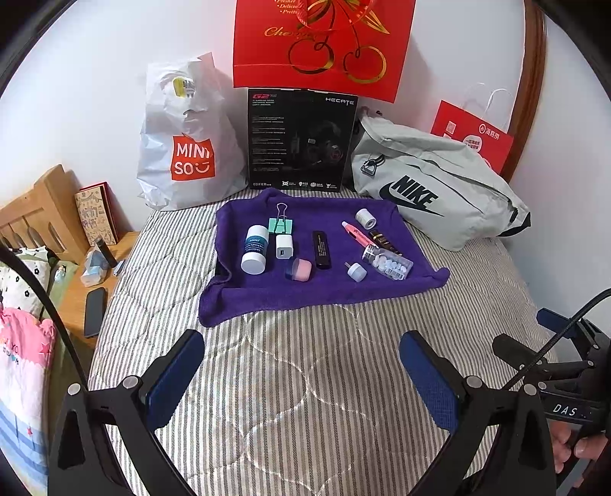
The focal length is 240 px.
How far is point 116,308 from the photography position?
0.290 m

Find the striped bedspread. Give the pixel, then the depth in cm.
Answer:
(306, 401), 24.1 cm

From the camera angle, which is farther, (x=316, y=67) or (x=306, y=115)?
(x=306, y=115)

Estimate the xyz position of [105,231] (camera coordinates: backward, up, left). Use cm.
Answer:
(-57.1, 11.2, 65.3)

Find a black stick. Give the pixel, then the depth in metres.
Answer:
(322,249), 0.381 metres

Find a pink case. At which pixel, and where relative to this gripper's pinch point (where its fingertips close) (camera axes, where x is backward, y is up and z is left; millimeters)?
(300, 269), offset (-212, 28, 3)

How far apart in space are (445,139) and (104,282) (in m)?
0.942

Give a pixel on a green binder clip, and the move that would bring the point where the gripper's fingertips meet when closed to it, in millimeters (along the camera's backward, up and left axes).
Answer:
(282,223), offset (-278, 108, 36)

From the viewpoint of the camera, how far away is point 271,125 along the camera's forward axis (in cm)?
39.6

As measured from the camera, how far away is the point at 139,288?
12.61 inches

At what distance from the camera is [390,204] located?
1.469 ft

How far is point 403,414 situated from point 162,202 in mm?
566

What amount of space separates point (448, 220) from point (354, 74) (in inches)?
13.02

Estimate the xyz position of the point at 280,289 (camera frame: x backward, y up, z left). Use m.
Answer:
(-0.302, -0.032, 0.028)

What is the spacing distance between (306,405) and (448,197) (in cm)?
42.6

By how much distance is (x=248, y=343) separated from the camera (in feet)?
0.937

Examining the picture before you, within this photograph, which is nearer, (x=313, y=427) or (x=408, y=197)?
(x=313, y=427)

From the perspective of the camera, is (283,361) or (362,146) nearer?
(283,361)

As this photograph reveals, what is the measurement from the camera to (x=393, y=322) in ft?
1.050

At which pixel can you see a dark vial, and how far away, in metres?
(380,239), 0.412 metres

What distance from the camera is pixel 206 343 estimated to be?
0.911 ft

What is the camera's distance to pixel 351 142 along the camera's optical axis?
471 millimetres

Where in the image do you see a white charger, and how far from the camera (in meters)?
(285, 246), 0.358 meters
